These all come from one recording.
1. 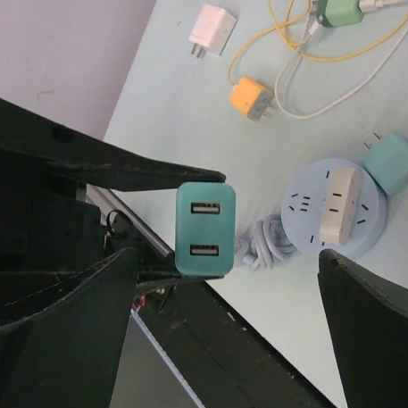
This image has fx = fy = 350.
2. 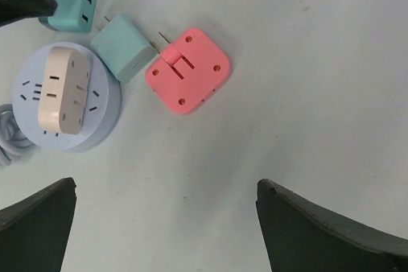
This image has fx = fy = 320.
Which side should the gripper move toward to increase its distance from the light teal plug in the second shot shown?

right

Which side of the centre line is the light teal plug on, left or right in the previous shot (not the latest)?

right

